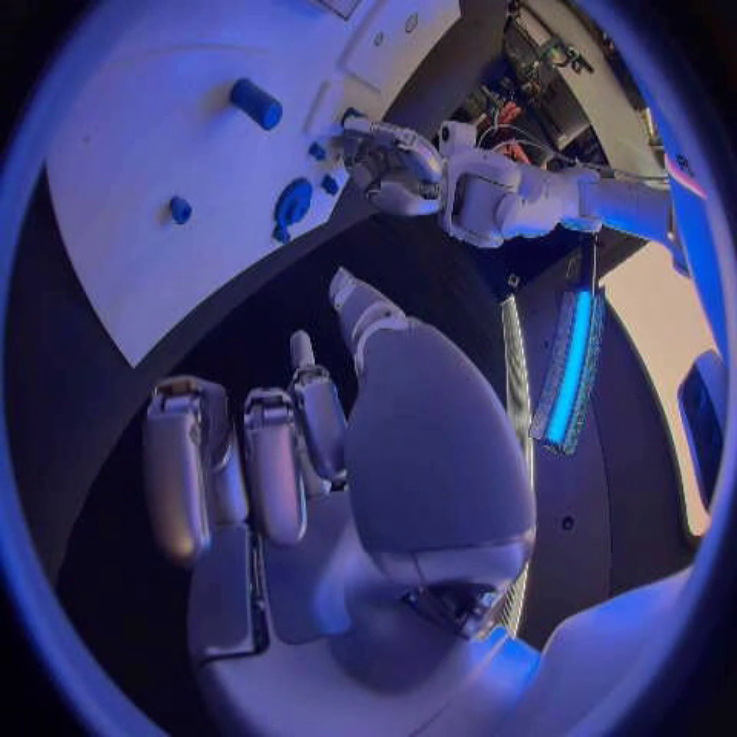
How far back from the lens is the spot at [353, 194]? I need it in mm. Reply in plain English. Close to 399 millimetres.
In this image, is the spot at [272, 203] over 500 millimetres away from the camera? no
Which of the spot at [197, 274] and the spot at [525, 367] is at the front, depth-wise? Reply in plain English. The spot at [197, 274] is nearer.
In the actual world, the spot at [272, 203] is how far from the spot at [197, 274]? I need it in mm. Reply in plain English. Looks like 109 millimetres.
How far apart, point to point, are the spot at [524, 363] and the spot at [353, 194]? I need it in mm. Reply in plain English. Around 2154 millimetres, point to point.
